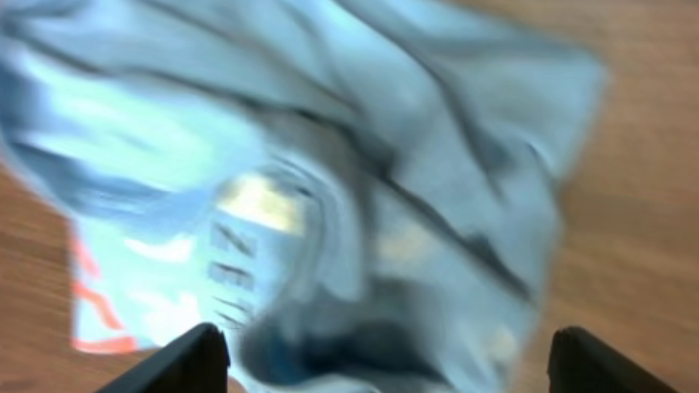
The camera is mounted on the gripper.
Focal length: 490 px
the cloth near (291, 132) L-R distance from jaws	Left: 3.2 centimetres.
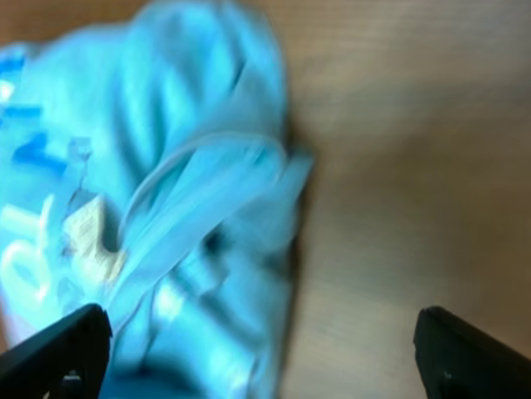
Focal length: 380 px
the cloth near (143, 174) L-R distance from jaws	Left: 6.1 centimetres.
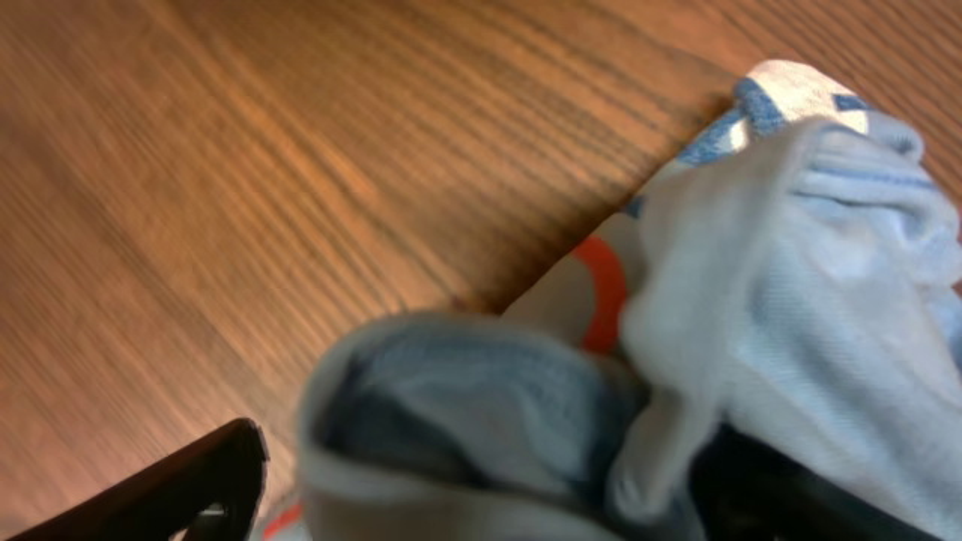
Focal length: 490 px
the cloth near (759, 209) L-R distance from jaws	Right: 5.1 centimetres.
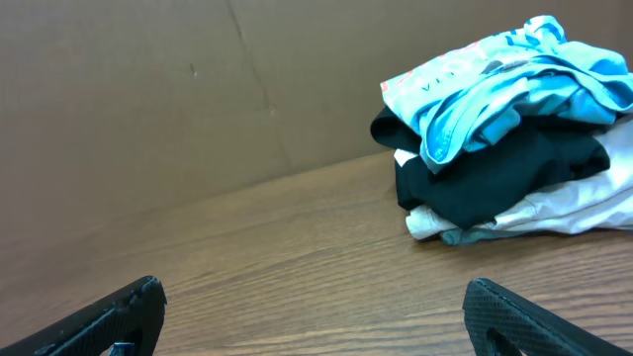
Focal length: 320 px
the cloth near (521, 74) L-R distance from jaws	Right: 19.3 centimetres.
